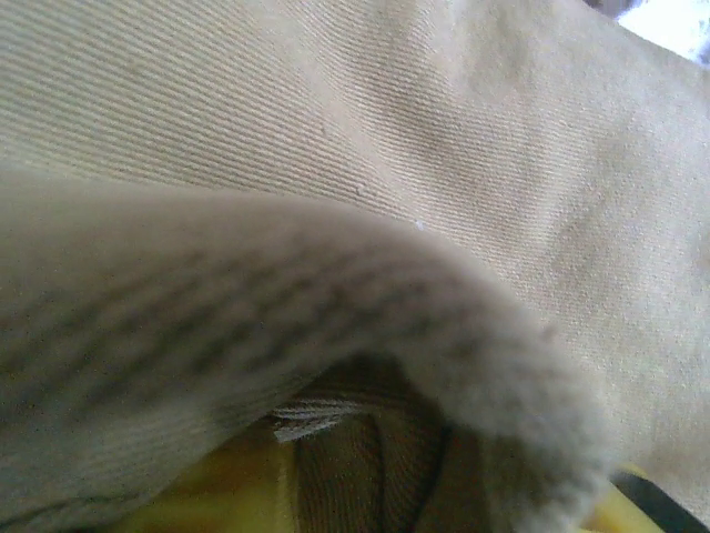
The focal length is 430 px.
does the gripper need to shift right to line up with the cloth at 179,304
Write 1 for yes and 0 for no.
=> 0
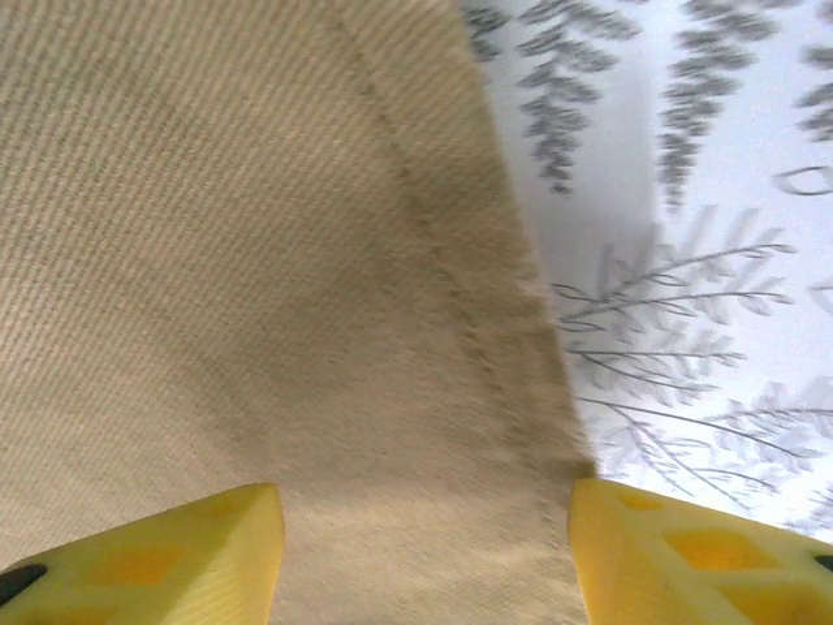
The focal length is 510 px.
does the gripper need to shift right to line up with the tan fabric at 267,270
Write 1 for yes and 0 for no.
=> 0
